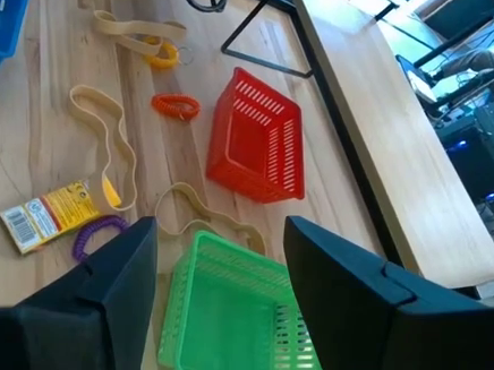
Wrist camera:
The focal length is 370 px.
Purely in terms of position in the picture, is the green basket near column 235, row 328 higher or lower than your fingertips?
In the picture, the green basket near column 235, row 328 appears lower than the fingertips.

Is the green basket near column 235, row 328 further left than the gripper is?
No

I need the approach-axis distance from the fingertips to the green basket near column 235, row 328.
About 18.3 centimeters, forward only.

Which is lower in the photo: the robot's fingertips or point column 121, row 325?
In the photo, point column 121, row 325 appears lower than the robot's fingertips.

